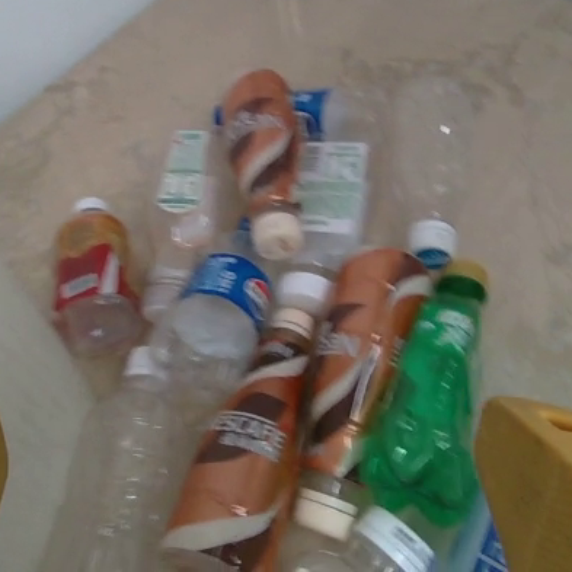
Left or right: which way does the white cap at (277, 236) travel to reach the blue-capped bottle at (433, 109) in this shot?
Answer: right
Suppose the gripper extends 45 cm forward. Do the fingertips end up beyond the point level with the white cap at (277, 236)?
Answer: yes
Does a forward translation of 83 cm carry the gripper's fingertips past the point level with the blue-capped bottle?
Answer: yes
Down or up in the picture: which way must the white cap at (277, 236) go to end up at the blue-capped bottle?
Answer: up
